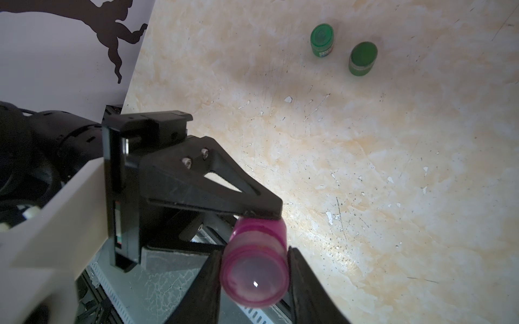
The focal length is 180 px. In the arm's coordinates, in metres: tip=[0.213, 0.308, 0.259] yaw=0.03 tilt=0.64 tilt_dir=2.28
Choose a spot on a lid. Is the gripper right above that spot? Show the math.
Lid: at (365, 52)
Going straight down, the gripper lands at: (254, 259)
Offset right in the picture ~ 0.073 m
Offset up in the picture ~ 0.186 m
Picture right, in the arm's axes = (cos(yaw), sin(yaw)) = (cos(0.03), sin(0.03)) = (1.000, 0.030)
Picture up, in the arm's axes = (-sin(yaw), cos(yaw)) = (-0.030, 1.000)
Move = offset right * picture right + offset up * picture up = 0.073 * (1.000, 0.030) + 0.186 * (-0.030, 1.000) = (0.067, 0.188) m
Target = tip + move = (0.213, 0.308) + (0.067, 0.188) = (0.280, 0.496) m
Length of the move = sqrt(0.067**2 + 0.188**2) = 0.200 m
Lined up (within 0.02 m)? 0.200 >= 0.02, so no
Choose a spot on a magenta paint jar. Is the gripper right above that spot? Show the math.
Magenta paint jar: at (255, 279)
Going straight down, the gripper lands at: (254, 259)
Offset right in the picture ~ 0.005 m
Offset up in the picture ~ -0.003 m
Picture right, in the arm's axes = (cos(yaw), sin(yaw)) = (cos(0.03), sin(0.03)) = (1.000, 0.030)
Picture up, in the arm's axes = (-sin(yaw), cos(yaw)) = (-0.030, 1.000)
Move = offset right * picture right + offset up * picture up = 0.005 * (1.000, 0.030) + (-0.003) * (-0.030, 1.000) = (0.005, -0.003) m
Target = tip + move = (0.213, 0.308) + (0.005, -0.003) = (0.218, 0.305) m
Length of the move = sqrt(0.005**2 + (-0.003)**2) = 0.006 m
Lined up (within 0.02 m)? 0.006 < 0.02, so yes
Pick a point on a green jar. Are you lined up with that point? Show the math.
Green jar: at (321, 37)
Going straight down, the gripper lands at: (254, 259)
Offset right in the picture ~ 0.017 m
Offset up in the picture ~ 0.221 m
Picture right, in the arm's axes = (cos(yaw), sin(yaw)) = (cos(0.03), sin(0.03)) = (1.000, 0.030)
Picture up, in the arm's axes = (-sin(yaw), cos(yaw)) = (-0.030, 1.000)
Move = offset right * picture right + offset up * picture up = 0.017 * (1.000, 0.030) + 0.221 * (-0.030, 1.000) = (0.010, 0.222) m
Target = tip + move = (0.213, 0.308) + (0.010, 0.222) = (0.223, 0.530) m
Length of the move = sqrt(0.010**2 + 0.222**2) = 0.222 m
Lined up (within 0.02 m)? 0.222 >= 0.02, so no
